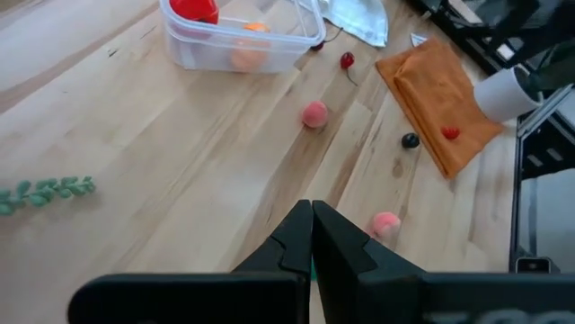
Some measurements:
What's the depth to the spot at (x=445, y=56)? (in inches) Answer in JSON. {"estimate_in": 23.0}
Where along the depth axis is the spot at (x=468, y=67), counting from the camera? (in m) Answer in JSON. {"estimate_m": 0.635}
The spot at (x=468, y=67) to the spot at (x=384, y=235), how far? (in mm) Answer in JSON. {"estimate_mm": 495}
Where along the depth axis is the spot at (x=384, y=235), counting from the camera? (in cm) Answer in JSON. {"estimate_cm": 35.7}
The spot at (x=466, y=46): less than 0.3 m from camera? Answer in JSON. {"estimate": false}
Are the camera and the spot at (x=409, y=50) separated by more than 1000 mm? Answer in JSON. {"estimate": false}
